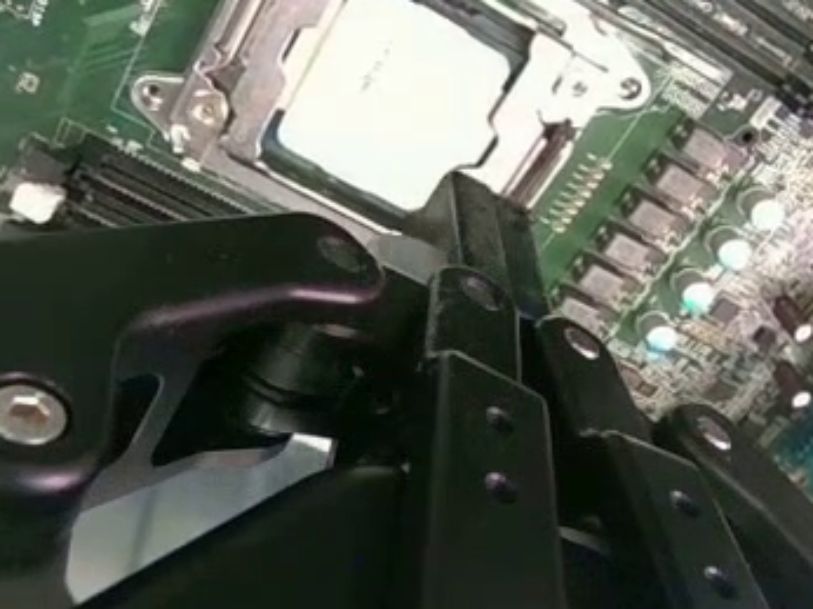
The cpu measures 4.5 centimeters across.
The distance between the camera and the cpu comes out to 20.8 centimeters.
